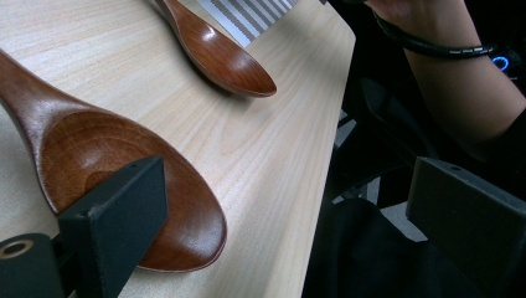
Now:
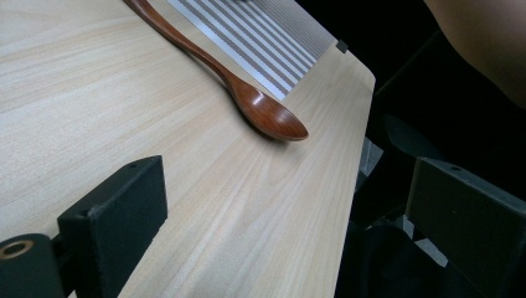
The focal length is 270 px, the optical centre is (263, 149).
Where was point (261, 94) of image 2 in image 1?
[216, 35]
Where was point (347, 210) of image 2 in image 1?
[321, 186]
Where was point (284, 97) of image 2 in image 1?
[249, 43]
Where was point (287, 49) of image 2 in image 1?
out of view
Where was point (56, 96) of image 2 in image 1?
out of view
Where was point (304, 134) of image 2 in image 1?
[271, 89]
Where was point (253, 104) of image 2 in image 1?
[205, 46]
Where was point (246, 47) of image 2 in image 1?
out of view
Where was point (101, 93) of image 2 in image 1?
out of view
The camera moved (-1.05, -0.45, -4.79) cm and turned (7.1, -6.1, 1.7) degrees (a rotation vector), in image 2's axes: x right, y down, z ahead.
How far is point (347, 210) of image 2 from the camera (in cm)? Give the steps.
In image 1: (321, 186)
Lens distortion: small
With the camera's turn undone = (321, 186) rotated by (-7.1, 6.1, -1.7) degrees = (355, 220)
Disparity in y = 220 - 210 = 10 px
Pixels from centre = 220 - 149 = 71 px
Depth = (focal length * move down - pixels from centre * move ahead) / disparity = (270 * (-0.45) - 71 * (-4.79)) / 10 = (-121.5 - (-340.09)) / 10 = 218.59 / 10 = 21.9 cm
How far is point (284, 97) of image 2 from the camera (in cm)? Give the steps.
In image 1: (249, 43)
Lens distortion: small
With the camera's turn undone = (249, 43) rotated by (-7.1, 6.1, -1.7) degrees = (275, 80)
Disparity in y = 80 - 97 = -17 px
Pixels from centre = 80 - 149 = -69 px
Depth = (focal length * move down - pixels from centre * move ahead) / disparity = (270 * (-0.45) - (-69) * (-4.79)) / (-17) = (-121.5 - 330.51) / (-17) = -452.01 / (-17) = 26.6 cm
